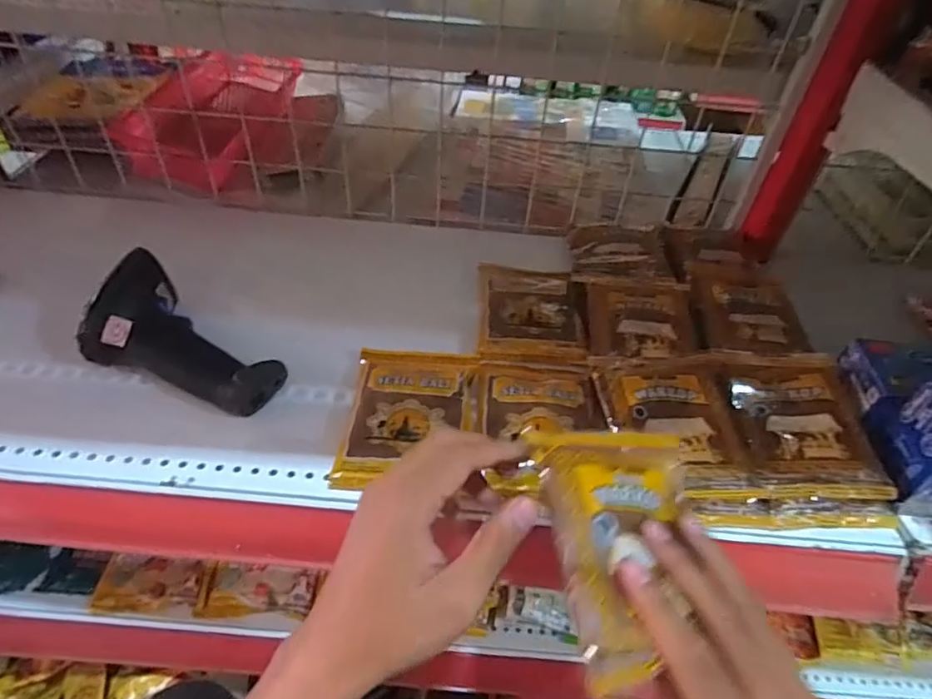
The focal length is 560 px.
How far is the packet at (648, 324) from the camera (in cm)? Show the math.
Opposite edges: (587, 319), (692, 319)
Real span ≈ 9.0 cm
Apparent span = 692 - 587 = 105 px
Depth = focal length × real span / apparent span = 560 × 9.0 / 105 = 48.0 cm
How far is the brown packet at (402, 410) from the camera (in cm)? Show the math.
Opposite edges: (329, 487), (476, 359)
Real span ≈ 14.5 cm
Apparent span = √((476 - 329)² + (487 - 359)²) = 195 px
Depth = focal length × real span / apparent span = 560 × 14.5 / 195 = 41.6 cm
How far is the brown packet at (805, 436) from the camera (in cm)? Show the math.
Opposite edges: (719, 357), (895, 497)
Real span ≈ 16.5 cm
Apparent span = √((895 - 719)² + (497 - 357)²) = 225 px
Depth = focal length × real span / apparent span = 560 × 16.5 / 225 = 41.1 cm
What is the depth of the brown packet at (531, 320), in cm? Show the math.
Opposite edges: (478, 326), (584, 326)
Real span ≈ 9.8 cm
Apparent span = 584 - 478 = 106 px
Depth = focal length × real span / apparent span = 560 × 9.8 / 106 = 51.8 cm
